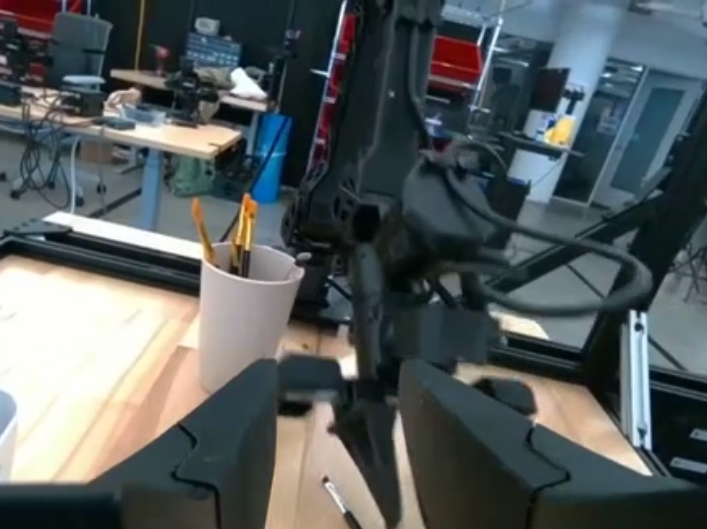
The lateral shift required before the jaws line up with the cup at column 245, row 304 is five centimetres left.
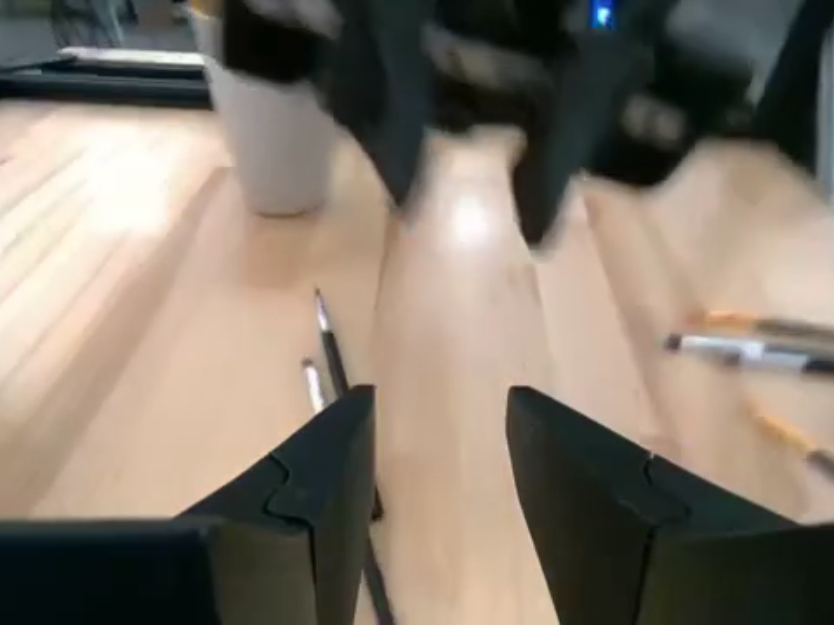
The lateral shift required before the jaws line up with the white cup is eight centimetres left.
